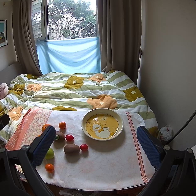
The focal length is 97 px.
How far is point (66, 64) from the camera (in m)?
1.566
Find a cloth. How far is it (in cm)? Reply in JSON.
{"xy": [100, 161], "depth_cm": 31.5}
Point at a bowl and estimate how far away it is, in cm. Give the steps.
Location: (120, 125)
Edges: (81, 124), (123, 124)
Size in pixels = 123 − 81 = 42 px
True size ≈ 19.6 cm
Depth = focal length × true size ÷ size in pixels = 97 × 19.6 ÷ 42 = 45.3 cm
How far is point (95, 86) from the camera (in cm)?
102.0
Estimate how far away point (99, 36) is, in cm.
128.2
